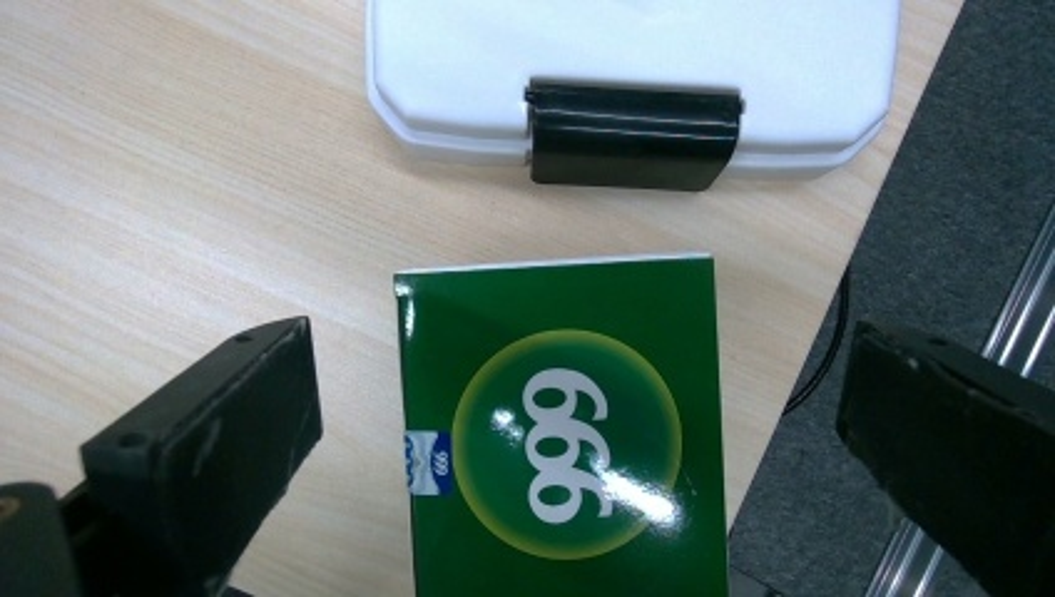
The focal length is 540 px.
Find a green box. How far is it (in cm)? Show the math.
Position in the image: (561, 406)
Endpoints: (406, 438), (719, 423)
Span in the image = sqrt((719 - 406)**2 + (438 - 423)**2) = 313 px
Physical span ~ 7.4 cm
Depth = focal length * physical span / span in the image = 540 * 7.4 / 313 = 12.8 cm
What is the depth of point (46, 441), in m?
0.199
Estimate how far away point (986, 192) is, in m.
0.841
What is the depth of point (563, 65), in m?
0.174
